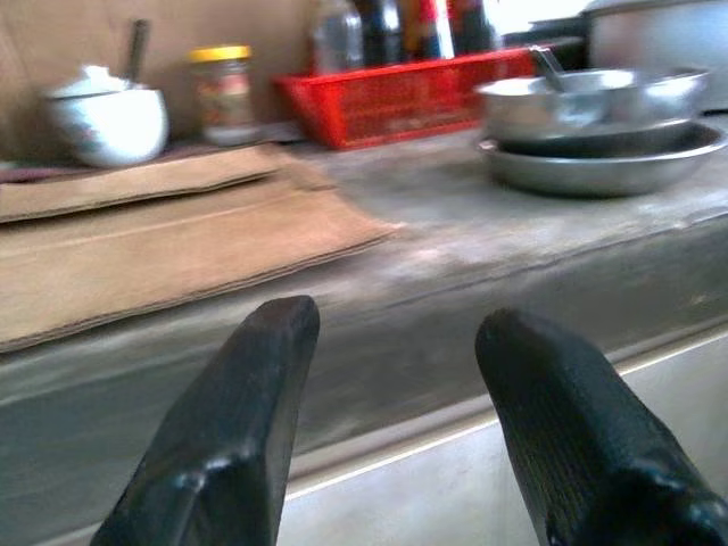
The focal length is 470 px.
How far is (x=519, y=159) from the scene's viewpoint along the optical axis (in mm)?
293

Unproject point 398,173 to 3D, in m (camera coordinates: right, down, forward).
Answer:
(0.028, -0.085, 0.407)

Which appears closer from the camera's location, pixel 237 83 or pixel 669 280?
pixel 669 280

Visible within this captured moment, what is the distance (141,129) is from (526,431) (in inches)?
22.83

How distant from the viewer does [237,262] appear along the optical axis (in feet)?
0.801

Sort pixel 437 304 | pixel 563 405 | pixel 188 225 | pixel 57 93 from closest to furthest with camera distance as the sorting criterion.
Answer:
pixel 563 405, pixel 437 304, pixel 188 225, pixel 57 93

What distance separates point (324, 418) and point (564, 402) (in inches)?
6.69

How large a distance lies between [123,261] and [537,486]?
0.858ft

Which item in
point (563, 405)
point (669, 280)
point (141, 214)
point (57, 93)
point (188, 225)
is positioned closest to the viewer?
point (563, 405)

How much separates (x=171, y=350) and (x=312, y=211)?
150mm

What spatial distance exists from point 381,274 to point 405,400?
0.065 m

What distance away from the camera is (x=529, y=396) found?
75mm

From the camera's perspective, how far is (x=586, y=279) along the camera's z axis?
23.7cm

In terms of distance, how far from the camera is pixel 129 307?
0.205m

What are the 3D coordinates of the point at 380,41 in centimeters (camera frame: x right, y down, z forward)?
(1.5, -26.2, 52.7)

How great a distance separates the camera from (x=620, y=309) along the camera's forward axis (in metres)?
0.257

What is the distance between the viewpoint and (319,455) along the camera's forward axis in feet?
0.752

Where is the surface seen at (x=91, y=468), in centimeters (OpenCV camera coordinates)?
(-11.5, 8.3, 19.1)

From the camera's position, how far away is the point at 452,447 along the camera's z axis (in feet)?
0.833

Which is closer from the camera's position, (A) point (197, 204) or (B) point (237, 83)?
(A) point (197, 204)

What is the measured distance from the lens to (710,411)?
332 millimetres

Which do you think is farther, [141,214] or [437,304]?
[141,214]

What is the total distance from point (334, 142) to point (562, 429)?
0.485 m
